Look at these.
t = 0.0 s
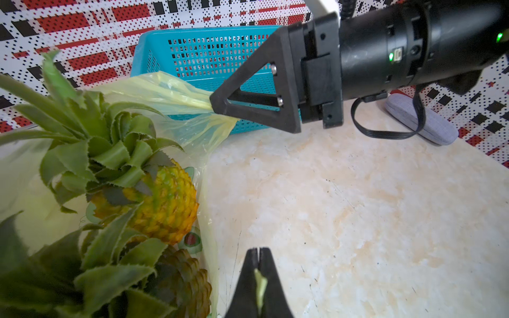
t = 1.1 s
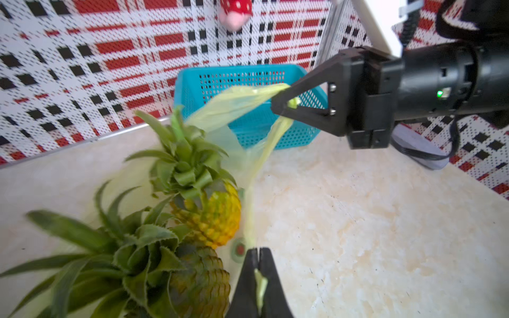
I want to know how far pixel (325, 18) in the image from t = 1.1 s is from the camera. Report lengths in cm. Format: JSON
{"value_cm": 64.0}
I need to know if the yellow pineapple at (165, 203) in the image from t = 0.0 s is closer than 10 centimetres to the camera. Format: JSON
{"value": false}
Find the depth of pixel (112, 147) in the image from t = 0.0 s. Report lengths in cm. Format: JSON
{"value_cm": 12.5}
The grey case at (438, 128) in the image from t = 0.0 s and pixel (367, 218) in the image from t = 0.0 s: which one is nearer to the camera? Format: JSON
{"value": "pixel (367, 218) in the image from t = 0.0 s"}
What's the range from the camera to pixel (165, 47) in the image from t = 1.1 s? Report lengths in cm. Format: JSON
{"value_cm": 44.7}
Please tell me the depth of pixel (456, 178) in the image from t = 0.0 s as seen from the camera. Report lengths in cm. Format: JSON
{"value_cm": 36.1}
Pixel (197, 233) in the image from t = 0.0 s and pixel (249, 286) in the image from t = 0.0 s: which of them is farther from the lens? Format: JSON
{"value": "pixel (197, 233) in the image from t = 0.0 s"}
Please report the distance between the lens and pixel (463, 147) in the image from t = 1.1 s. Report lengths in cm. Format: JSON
{"value_cm": 49.0}
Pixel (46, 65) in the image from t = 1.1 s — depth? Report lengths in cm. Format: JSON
{"value_cm": 35.0}
